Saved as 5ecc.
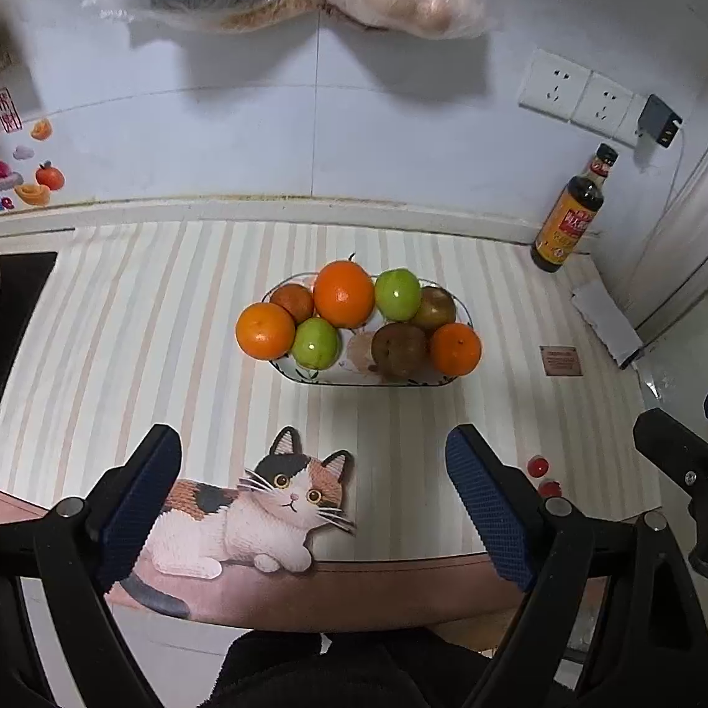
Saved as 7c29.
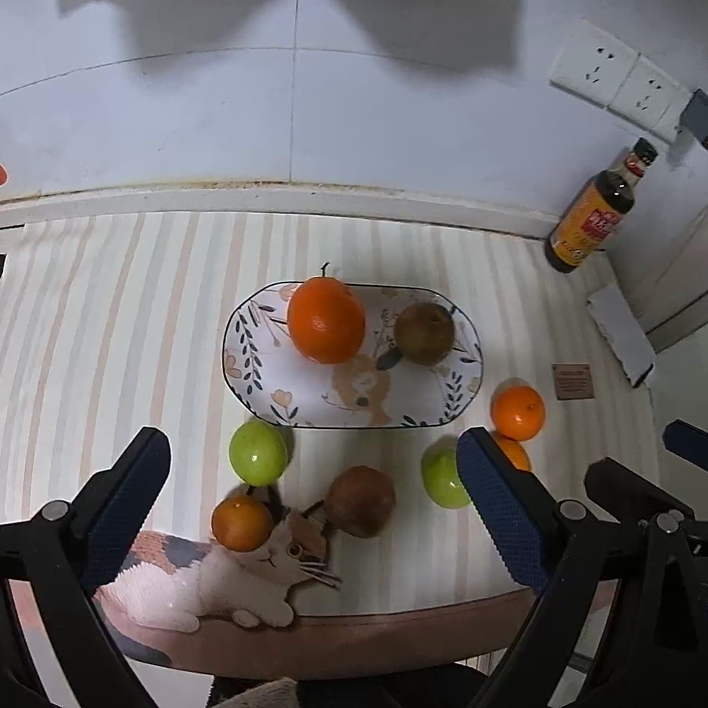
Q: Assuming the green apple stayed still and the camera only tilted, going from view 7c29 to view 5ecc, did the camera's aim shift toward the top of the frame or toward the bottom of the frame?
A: toward the bottom of the frame
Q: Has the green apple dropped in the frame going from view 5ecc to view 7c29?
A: yes
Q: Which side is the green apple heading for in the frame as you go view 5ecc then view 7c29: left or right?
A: left
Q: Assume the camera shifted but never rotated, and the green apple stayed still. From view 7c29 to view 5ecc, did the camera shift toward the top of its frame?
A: no
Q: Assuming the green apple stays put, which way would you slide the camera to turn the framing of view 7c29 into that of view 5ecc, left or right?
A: left
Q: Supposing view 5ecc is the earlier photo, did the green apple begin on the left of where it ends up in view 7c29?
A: no
